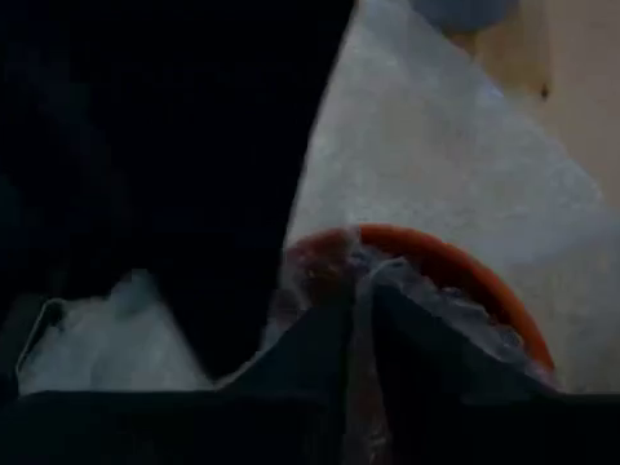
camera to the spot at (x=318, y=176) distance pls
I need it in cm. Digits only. 26.7
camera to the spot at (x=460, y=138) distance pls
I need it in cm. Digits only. 24.5
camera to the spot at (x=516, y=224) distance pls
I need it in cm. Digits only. 21.2
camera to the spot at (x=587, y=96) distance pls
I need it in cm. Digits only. 23.2
